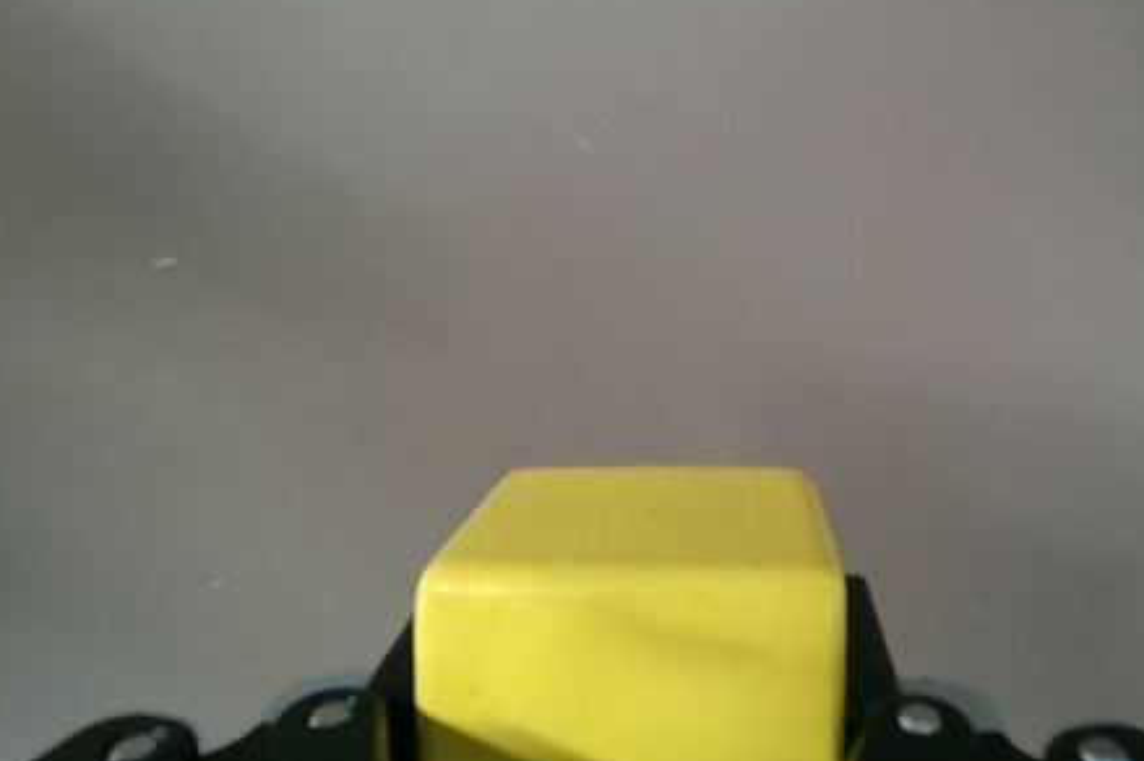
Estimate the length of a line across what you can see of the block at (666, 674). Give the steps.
Real size ≈ 5.1 cm
Edge pixels: (415, 674), (843, 674)
Apparent size = 843 − 415 = 428 px
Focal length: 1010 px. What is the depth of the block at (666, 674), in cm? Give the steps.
Distance from the camera = focal length × real size / apparent size = 1010 × 5.1 / 428 = 12.0 cm
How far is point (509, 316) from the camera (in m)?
0.42
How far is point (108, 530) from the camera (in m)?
0.46
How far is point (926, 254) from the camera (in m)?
0.40
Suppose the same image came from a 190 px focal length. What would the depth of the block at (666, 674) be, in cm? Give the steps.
Distance from the camera = focal length × real size / apparent size = 190 × 5.1 / 428 = 2.3 cm
